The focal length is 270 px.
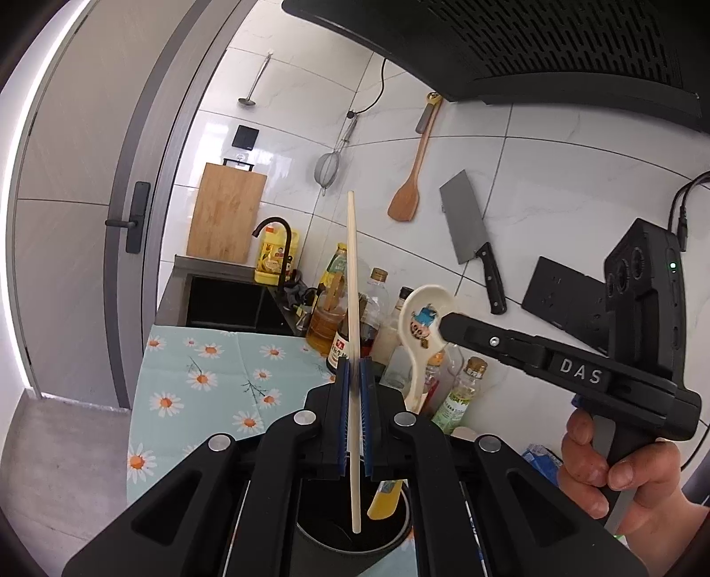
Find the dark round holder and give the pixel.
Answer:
(350, 543)

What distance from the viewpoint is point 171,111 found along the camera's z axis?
2.199ft

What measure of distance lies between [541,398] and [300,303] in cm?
74.9

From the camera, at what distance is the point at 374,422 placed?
0.08 meters

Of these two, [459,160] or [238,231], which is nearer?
[459,160]

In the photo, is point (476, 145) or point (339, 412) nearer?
point (339, 412)

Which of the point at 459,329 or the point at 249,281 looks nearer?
the point at 459,329

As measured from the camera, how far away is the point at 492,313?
41.9cm

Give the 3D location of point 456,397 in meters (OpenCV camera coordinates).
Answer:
(0.163, 0.164, 0.406)

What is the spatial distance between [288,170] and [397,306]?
774 mm

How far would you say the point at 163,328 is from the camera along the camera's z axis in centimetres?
52.9

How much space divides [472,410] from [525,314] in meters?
0.19

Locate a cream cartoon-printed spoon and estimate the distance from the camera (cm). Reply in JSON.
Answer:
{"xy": [421, 324], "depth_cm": 17.3}

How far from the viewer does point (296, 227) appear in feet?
3.66

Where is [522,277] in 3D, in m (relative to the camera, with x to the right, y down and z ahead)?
(0.271, -0.032, 0.390)

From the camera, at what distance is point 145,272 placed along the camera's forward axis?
2.833 ft

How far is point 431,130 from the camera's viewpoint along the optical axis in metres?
0.59

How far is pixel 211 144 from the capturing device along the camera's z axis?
0.80 metres

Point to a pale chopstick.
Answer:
[352,355]

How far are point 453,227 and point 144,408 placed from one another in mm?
646
